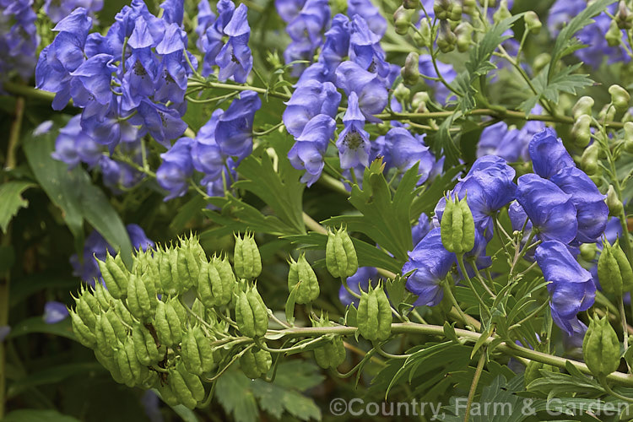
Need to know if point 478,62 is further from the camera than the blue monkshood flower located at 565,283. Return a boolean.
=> True
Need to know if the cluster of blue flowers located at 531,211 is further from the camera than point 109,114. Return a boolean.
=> False
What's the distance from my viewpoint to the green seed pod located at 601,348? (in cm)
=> 31.6 cm.
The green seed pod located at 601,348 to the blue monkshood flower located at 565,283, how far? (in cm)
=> The distance is about 3.2 cm.
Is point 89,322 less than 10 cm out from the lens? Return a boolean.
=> False
